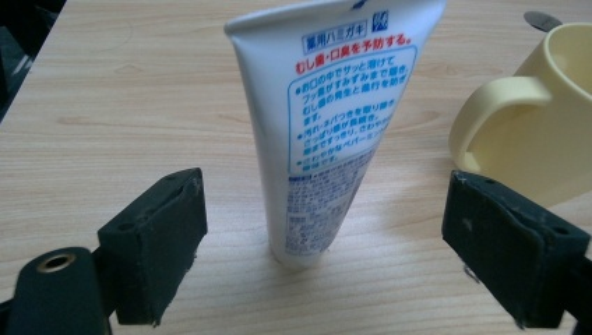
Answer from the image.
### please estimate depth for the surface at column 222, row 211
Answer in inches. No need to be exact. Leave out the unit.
8

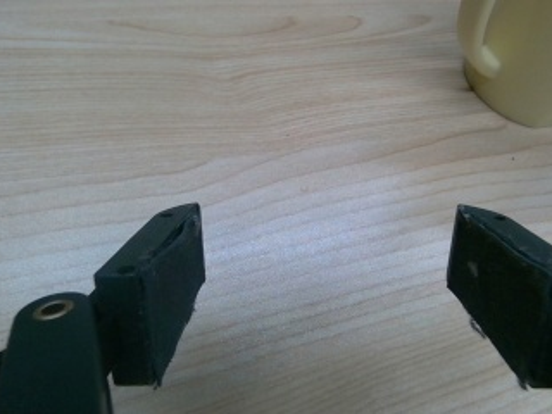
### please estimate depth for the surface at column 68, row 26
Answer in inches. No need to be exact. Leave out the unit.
7

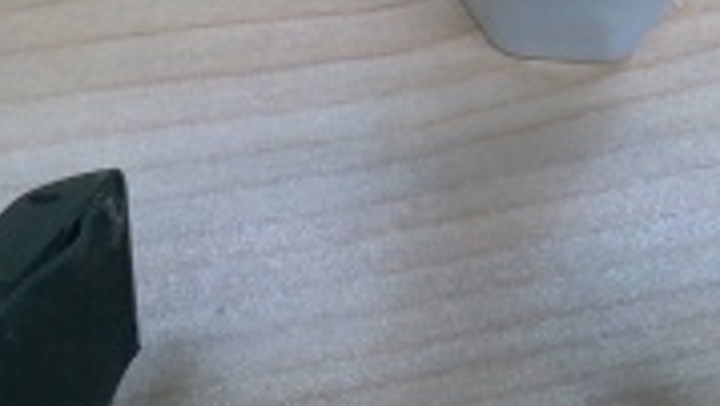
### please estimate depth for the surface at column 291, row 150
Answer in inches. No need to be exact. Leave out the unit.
5

